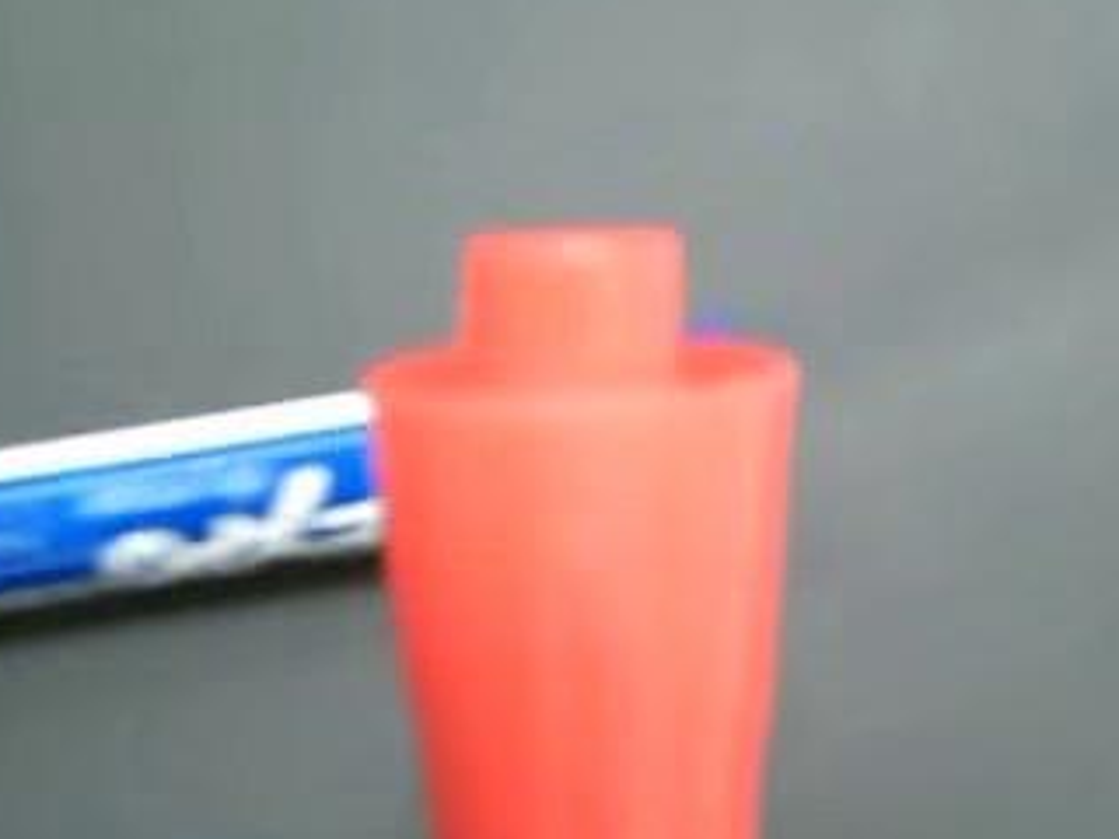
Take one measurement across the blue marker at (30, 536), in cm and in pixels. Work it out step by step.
True span: about 1.8 cm
Edges: (16, 444), (42, 606)
Span in the image = sqrt((42 - 16)^2 + (606 - 444)^2) = 164 px
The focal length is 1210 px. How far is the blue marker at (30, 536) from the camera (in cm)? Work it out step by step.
Depth = focal length * true span / span in the image = 1210 * 1.8 / 164 = 13.3 cm
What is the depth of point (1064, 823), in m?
0.134
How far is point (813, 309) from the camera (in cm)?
13.4
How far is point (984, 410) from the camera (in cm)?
13.2
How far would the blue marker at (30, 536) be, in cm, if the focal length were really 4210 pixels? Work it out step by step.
Depth = focal length * true span / span in the image = 4210 * 1.8 / 164 = 46.2 cm
